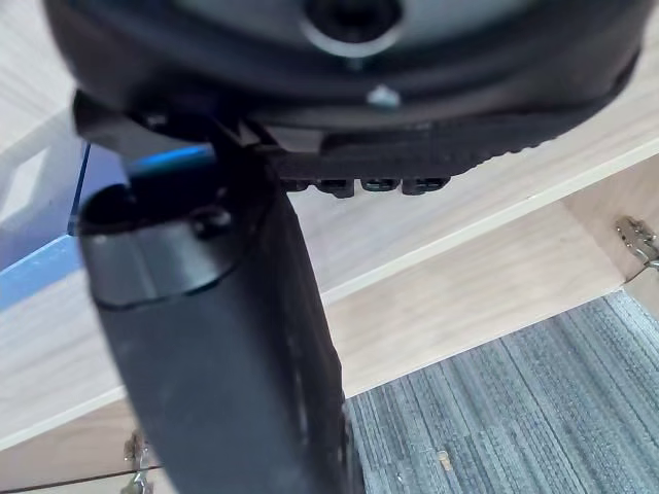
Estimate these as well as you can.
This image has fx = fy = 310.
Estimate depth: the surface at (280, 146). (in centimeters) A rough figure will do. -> Estimated at 6 centimeters.
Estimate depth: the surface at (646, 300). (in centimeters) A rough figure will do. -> Estimated at 43 centimeters.
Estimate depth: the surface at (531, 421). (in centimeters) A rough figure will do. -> Estimated at 52 centimeters.
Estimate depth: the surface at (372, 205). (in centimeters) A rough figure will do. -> Estimated at 24 centimeters.
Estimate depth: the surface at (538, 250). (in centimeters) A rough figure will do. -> Estimated at 57 centimeters.
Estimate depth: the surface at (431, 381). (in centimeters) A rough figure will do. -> Estimated at 61 centimeters.
